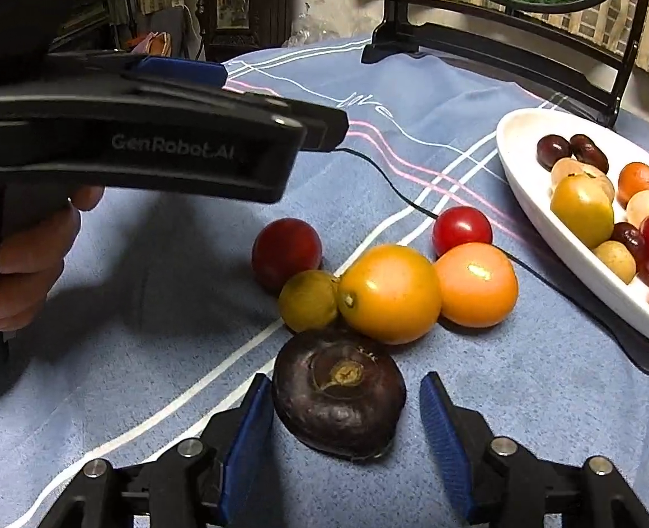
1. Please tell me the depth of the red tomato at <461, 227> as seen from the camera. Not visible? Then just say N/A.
About 14.9 cm.
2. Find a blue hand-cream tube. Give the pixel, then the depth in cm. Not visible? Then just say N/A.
N/A
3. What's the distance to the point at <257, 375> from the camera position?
About 11.4 cm.
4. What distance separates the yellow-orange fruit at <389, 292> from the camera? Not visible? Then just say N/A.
About 10.9 cm.
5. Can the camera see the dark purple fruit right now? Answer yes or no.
Yes.
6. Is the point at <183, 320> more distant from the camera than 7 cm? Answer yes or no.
Yes.
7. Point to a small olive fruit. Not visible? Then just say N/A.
<309, 299>
